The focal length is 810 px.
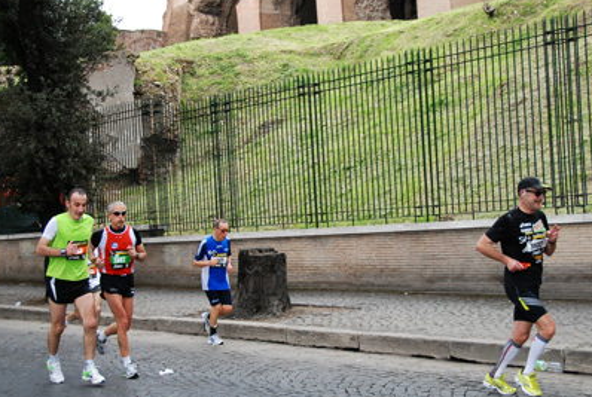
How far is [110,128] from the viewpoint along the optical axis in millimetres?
17352

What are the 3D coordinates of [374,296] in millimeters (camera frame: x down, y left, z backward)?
(1522, -1207, -12553)

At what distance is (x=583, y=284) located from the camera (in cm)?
1067

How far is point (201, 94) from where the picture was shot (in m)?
26.3

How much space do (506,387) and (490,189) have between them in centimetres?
832

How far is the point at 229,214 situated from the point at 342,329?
6.42 metres

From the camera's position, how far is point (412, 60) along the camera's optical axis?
13.0 meters

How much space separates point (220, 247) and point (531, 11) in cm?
1531

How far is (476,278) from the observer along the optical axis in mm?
11800

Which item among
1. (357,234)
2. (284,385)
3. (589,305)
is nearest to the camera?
(284,385)

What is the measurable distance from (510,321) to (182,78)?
19.6 meters

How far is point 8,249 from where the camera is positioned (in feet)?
65.4

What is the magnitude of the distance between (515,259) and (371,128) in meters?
8.36

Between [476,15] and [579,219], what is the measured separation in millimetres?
13694

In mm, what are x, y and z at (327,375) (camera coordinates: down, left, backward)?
(1680, -302, -7662)

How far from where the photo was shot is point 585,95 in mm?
15323

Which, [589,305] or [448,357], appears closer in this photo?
[448,357]

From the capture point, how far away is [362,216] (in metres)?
14.1

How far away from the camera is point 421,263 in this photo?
1241cm

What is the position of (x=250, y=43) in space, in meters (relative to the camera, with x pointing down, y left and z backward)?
(-5.92, 1.74, -30.91)

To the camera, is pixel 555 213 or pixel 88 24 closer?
pixel 555 213

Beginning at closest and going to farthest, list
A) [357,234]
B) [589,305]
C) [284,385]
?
[284,385] < [589,305] < [357,234]

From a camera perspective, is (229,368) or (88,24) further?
(88,24)
